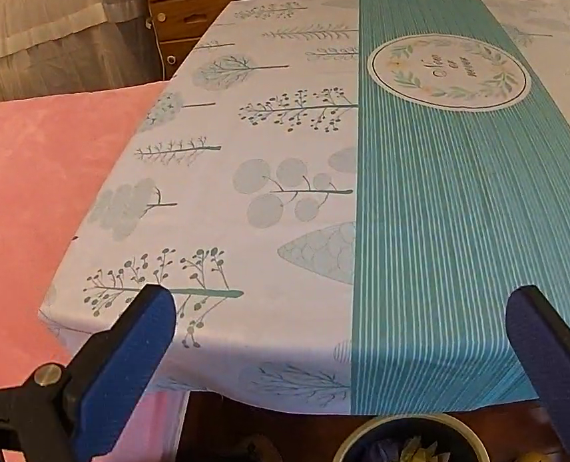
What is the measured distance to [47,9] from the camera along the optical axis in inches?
44.47

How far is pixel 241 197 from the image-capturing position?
0.340 metres

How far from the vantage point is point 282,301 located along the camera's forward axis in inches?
10.68

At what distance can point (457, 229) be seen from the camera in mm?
287

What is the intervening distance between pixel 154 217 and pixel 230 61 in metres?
0.279

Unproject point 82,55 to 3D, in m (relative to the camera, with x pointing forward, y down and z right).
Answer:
(1.262, -0.600, -0.755)

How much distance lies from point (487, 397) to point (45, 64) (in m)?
1.653

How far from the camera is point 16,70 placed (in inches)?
51.13

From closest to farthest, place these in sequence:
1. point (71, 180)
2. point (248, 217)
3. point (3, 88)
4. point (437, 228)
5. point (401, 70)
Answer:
1. point (437, 228)
2. point (248, 217)
3. point (401, 70)
4. point (71, 180)
5. point (3, 88)

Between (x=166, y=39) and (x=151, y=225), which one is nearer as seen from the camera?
(x=151, y=225)

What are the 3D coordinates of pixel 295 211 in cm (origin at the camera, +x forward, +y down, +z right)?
(32.2, -1.6, 0.8)

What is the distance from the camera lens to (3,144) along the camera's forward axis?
2.397 feet

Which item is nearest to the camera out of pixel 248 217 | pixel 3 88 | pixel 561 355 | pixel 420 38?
pixel 561 355

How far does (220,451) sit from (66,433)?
2.807 feet

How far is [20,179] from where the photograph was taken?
0.637 m

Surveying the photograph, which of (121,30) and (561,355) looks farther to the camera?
(121,30)

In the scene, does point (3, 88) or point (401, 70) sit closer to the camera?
point (401, 70)

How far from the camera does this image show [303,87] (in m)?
0.445

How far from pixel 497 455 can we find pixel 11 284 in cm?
93.1

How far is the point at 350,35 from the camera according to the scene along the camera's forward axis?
1.728 ft

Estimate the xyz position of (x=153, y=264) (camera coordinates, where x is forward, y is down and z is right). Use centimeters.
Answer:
(30.5, 2.8, -10.1)

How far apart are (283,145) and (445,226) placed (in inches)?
6.65
